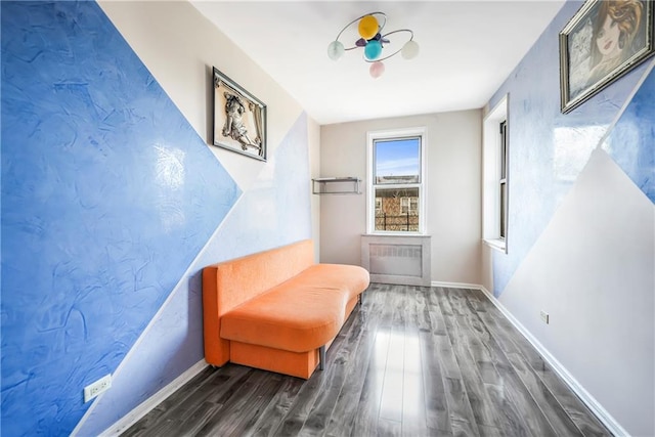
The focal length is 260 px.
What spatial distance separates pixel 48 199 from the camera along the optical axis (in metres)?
1.09

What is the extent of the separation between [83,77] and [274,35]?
141cm

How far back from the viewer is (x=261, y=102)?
2.56 meters

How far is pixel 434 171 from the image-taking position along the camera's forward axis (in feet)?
12.7

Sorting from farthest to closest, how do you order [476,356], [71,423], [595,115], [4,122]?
[476,356] > [595,115] > [71,423] > [4,122]

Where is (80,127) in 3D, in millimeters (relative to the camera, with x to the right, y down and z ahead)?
(-1153, -425, 1200)

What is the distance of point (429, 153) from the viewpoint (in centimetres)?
388

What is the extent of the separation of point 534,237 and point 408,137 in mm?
2407

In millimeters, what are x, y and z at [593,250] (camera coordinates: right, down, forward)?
(1598, 191, 1549)

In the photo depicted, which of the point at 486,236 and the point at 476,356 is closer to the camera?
the point at 476,356

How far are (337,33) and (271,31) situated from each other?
0.52 m

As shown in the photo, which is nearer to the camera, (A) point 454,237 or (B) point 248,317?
(B) point 248,317

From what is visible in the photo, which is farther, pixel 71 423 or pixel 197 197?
pixel 197 197

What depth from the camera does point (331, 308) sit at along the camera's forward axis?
193cm

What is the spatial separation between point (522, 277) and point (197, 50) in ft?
11.1

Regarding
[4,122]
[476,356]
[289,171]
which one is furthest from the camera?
[289,171]

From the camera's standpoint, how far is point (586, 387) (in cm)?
155

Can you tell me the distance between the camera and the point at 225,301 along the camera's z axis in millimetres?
1874

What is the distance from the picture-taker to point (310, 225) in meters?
3.96

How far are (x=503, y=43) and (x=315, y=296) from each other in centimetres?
272

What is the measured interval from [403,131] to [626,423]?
3.62 meters

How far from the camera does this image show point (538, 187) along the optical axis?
2201mm

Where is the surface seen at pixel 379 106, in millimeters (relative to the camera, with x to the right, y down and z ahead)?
(722, -1558, 3596)
